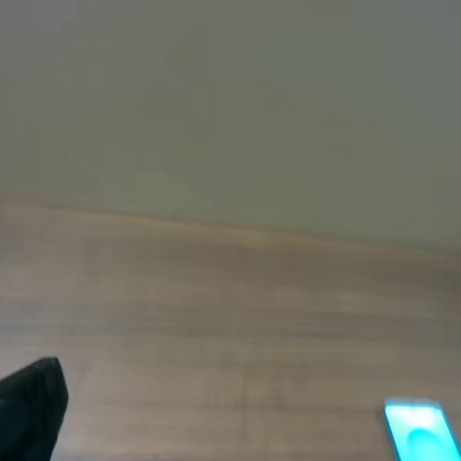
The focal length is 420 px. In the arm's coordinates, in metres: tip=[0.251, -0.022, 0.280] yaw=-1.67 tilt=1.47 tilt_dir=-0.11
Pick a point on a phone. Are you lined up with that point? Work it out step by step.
Phone: pixel (421, 436)
Spot straight below the gripper: below the picture
Error right in the picture ≈ 0.212 m
Error up in the picture ≈ 0.183 m
Picture right, in the arm's axes = (cos(yaw), sin(yaw)) = (cos(-1.67), sin(-1.67)) = (-0.099, -0.995)
Picture up, in the arm's axes = (-sin(yaw), cos(yaw)) = (0.995, -0.099)
Move = error right × picture right + error up × picture up = 0.212 × (-0.099, -0.995) + 0.183 × (0.995, -0.099) = (0.161, -0.229) m
Target = tip + move = (0.251, -0.022) + (0.161, -0.229) = (0.412, -0.251) m
Length of the move = √(0.161² + (-0.229)²) = 0.280 m
Lined up (within 0.02 m)? 0.280 ≥ 0.02, so no
